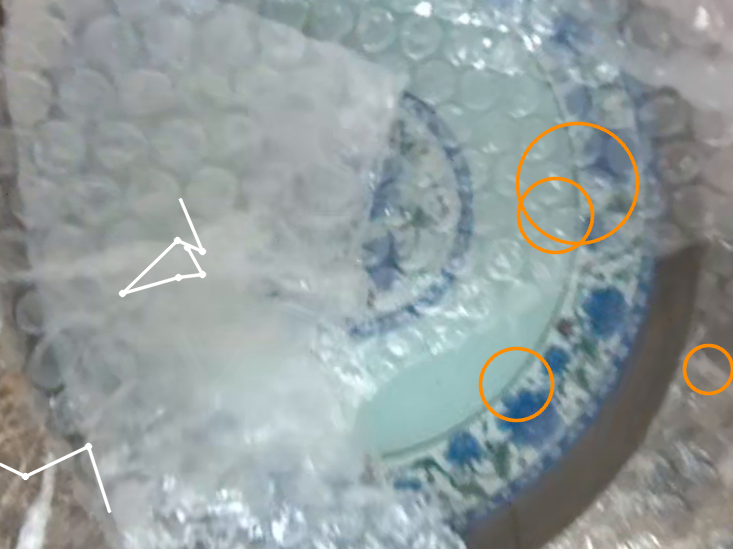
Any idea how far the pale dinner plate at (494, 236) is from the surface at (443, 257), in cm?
1.3cm
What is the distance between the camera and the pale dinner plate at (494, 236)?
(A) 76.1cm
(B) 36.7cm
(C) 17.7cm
C
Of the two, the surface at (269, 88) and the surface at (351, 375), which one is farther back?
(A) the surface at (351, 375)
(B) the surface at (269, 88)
A
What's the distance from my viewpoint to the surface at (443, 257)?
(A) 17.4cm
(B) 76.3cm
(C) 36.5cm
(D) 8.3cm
A
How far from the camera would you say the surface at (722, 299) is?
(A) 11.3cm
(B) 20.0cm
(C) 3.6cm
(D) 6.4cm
B
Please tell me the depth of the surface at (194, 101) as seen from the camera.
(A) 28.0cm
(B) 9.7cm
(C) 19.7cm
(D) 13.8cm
D
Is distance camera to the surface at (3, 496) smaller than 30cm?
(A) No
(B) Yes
B
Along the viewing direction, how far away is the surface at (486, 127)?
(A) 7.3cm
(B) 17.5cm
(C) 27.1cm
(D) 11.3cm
B
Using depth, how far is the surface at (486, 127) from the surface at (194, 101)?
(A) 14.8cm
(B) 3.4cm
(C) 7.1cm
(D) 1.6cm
C
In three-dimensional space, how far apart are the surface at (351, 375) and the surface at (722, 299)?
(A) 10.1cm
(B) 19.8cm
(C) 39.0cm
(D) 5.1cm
A
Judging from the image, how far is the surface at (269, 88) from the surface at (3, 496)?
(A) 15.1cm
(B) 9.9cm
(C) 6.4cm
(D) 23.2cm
B
